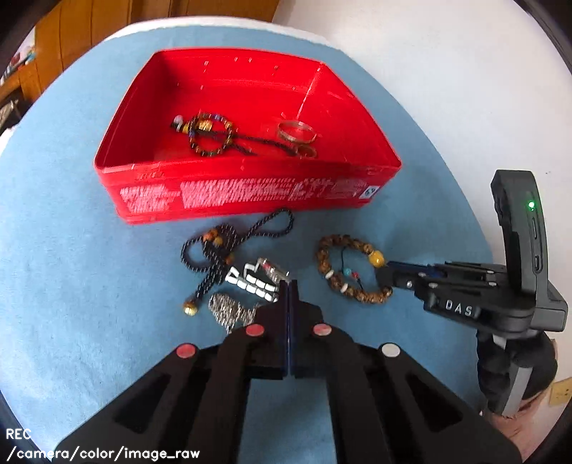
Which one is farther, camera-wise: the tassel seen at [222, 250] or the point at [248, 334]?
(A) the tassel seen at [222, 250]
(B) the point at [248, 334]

A

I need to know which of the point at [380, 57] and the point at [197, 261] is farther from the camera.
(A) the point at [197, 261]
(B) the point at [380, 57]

B

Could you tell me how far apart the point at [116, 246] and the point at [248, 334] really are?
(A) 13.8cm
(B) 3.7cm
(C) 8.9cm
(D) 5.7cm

A

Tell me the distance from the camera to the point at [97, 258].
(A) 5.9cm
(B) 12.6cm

B

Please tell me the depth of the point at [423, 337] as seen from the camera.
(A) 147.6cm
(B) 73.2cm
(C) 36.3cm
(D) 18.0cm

D

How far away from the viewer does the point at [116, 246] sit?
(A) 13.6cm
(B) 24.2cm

A

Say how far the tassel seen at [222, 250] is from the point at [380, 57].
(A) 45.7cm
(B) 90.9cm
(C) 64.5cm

B

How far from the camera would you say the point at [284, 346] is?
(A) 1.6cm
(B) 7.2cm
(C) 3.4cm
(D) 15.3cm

B

